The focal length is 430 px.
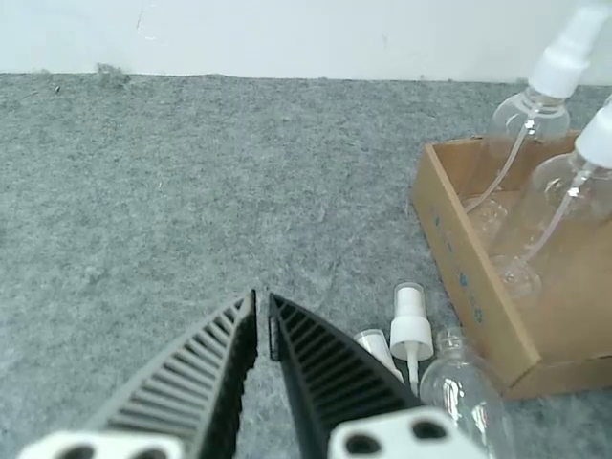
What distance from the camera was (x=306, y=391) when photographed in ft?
0.297

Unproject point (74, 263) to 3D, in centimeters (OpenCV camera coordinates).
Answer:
(-18.5, 2.4, 34.6)

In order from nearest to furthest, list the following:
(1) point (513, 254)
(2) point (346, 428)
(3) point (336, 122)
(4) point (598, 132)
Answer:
1. (2) point (346, 428)
2. (4) point (598, 132)
3. (1) point (513, 254)
4. (3) point (336, 122)

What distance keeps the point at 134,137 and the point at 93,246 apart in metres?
0.131

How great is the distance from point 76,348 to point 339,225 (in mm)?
220

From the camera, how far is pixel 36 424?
0.271 metres

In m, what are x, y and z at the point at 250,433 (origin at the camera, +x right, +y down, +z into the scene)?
(-0.035, 0.126, 0.272)

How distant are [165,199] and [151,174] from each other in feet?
0.116

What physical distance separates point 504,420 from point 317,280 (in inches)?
6.13

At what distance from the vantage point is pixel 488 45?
494 millimetres

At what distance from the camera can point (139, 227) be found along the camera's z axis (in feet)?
1.201

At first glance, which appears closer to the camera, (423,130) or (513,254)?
(513,254)

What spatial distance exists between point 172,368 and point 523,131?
0.285 m

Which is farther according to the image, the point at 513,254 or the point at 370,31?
the point at 370,31

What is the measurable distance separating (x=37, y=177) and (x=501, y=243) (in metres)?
0.415

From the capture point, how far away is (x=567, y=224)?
0.265 meters

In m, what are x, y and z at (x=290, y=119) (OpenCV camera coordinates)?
(-0.016, -0.119, 0.451)

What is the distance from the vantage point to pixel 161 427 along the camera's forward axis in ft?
0.253

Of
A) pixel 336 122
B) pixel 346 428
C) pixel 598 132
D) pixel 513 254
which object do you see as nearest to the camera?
pixel 346 428

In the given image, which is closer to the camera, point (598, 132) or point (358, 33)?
point (598, 132)

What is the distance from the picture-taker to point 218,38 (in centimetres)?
49.7

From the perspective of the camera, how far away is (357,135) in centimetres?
43.7

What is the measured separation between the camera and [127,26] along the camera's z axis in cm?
48.7
